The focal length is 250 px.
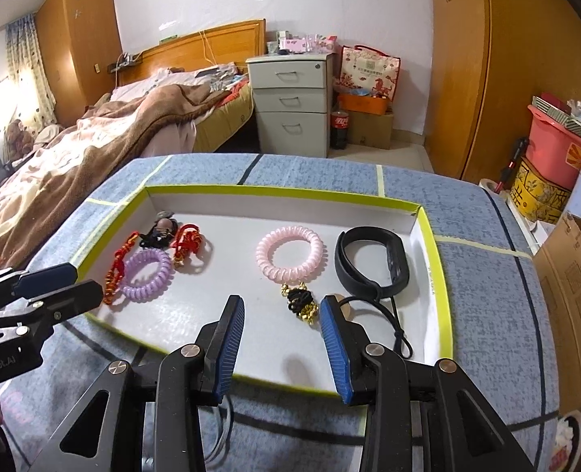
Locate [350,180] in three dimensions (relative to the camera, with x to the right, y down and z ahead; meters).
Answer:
(0.066, -0.060, 0.262)

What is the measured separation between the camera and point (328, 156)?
1.328 meters

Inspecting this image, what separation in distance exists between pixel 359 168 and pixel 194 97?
1.086 meters

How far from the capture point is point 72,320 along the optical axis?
0.496ft

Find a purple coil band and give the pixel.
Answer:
[148, 270]

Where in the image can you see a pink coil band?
(291,254)

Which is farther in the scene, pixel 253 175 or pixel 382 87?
pixel 382 87

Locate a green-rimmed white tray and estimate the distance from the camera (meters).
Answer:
(282, 191), 0.211 meters

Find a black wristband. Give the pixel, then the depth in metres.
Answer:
(371,262), 0.186 metres

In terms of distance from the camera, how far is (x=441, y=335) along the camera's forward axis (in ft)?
0.387

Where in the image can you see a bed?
[80,163]

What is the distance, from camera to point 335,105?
127.6 centimetres

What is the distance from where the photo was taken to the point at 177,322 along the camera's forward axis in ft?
0.512

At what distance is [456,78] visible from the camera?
732 mm

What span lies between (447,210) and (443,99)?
1.135 meters

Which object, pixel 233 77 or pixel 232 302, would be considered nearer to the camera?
pixel 232 302

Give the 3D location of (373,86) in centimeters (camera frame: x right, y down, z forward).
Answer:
(48.1, -85.6, 118.6)

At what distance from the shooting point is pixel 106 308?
16.1cm

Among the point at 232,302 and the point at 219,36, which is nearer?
the point at 232,302

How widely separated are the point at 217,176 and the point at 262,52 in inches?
56.35

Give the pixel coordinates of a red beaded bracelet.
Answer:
(118, 266)

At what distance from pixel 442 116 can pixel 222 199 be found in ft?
4.119

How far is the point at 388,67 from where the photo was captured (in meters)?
1.086
